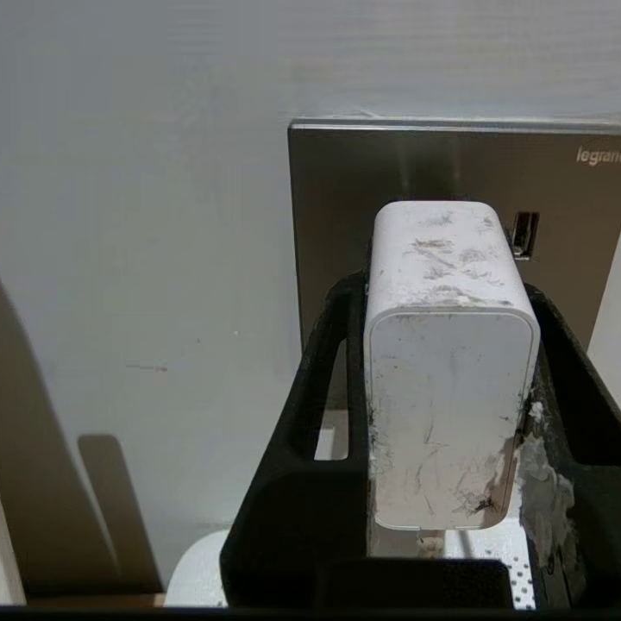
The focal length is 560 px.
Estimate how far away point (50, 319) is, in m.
0.165
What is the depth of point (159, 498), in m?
0.212
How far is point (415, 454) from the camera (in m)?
0.108
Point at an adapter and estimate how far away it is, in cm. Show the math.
Pixel: (448, 372)
Edges: (364, 366), (536, 366)
Size in pixels = 536 - 364 = 172 px
True size ≈ 3.0 cm
Distance from the camera = focal length × true size / size in pixels = 560 × 3.0 / 172 = 9.8 cm
